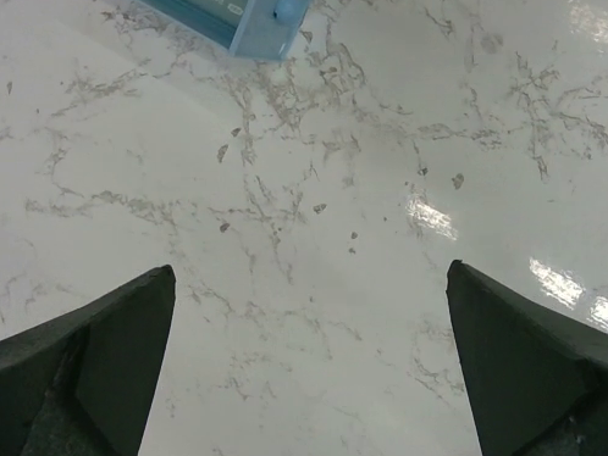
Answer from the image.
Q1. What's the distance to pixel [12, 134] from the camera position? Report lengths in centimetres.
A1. ~45.6 cm

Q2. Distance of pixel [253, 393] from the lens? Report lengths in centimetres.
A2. ~42.8 cm

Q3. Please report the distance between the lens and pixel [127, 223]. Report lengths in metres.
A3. ~0.433 m

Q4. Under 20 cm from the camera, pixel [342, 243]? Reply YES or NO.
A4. NO

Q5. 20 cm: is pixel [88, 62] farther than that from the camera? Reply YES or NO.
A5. YES

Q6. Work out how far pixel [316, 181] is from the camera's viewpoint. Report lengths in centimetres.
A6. ~36.5 cm

